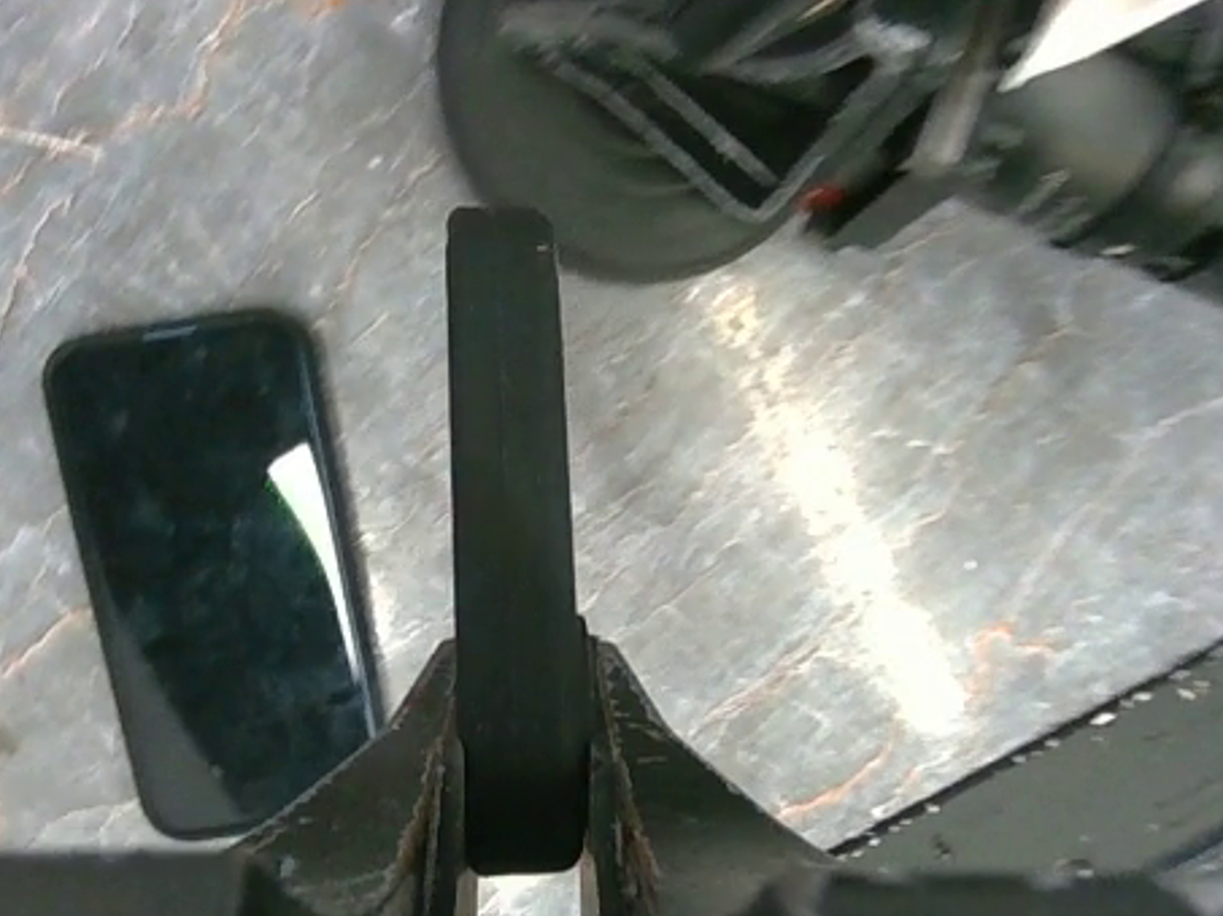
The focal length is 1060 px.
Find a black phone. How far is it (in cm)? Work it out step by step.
Pixel: (193, 441)
Edges: (94, 598), (351, 546)
Apparent size = √((351 - 94)² + (598 - 546)²) = 262 px
Actual size ≈ 7.5 cm
Depth = focal length × actual size / apparent size = 1060 × 7.5 / 262 = 30.3 cm
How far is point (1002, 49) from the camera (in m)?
0.169
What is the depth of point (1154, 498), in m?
0.329
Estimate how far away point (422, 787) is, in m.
0.091
